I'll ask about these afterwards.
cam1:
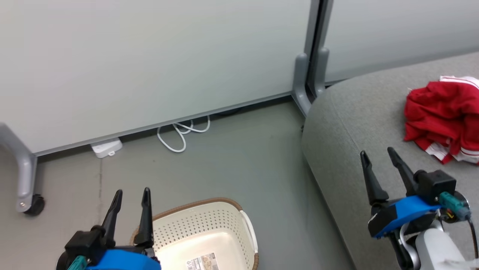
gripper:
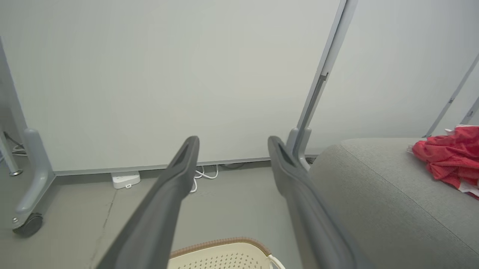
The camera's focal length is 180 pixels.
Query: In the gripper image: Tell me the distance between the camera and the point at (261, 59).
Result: 25.2 inches
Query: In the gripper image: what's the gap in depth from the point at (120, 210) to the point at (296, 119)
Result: 8.9 inches
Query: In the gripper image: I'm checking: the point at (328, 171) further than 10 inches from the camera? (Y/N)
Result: Y
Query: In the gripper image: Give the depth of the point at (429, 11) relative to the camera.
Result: 29.0 inches
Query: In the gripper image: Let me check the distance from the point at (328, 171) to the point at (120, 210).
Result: 27.2 inches
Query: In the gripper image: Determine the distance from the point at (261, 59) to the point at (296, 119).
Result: 12.9 inches
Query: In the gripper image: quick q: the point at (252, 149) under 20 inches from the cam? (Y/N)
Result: N
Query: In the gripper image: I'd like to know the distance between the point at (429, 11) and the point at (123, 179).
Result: 57.2 inches
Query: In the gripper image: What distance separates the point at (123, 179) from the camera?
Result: 27.0 inches
